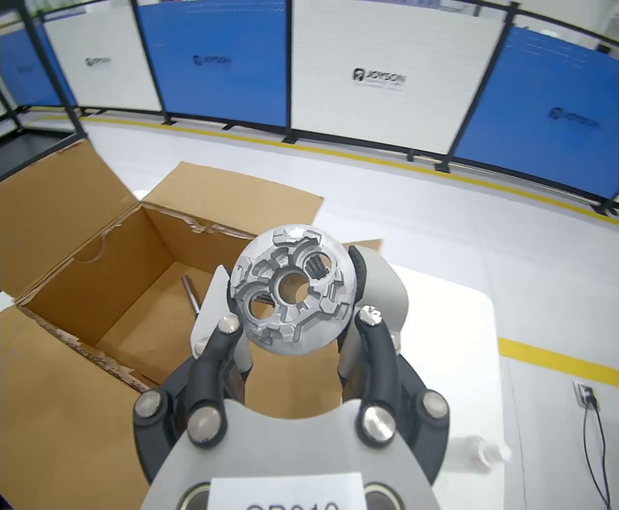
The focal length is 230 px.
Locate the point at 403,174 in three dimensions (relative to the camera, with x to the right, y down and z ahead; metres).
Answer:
(0.843, -0.737, 1.991)

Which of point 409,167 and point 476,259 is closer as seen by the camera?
point 476,259

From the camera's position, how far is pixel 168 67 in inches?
83.67

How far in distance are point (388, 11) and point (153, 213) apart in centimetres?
215.0

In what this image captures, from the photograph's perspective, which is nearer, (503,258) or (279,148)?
(503,258)

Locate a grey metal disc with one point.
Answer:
[293,302]

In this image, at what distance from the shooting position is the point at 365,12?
150.8 centimetres

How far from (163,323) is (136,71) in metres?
3.103

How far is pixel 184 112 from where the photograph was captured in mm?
2452

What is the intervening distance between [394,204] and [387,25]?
1.301 meters

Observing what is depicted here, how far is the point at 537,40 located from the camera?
1314 mm

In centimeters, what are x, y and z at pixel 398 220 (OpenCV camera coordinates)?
(63.7, -26.3, 160.1)

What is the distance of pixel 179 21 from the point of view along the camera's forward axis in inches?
71.17

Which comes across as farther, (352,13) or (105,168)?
(352,13)

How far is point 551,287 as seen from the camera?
1265mm

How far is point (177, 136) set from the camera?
2328 millimetres

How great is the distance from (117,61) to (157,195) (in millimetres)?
3116

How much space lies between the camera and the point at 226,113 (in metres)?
2.365
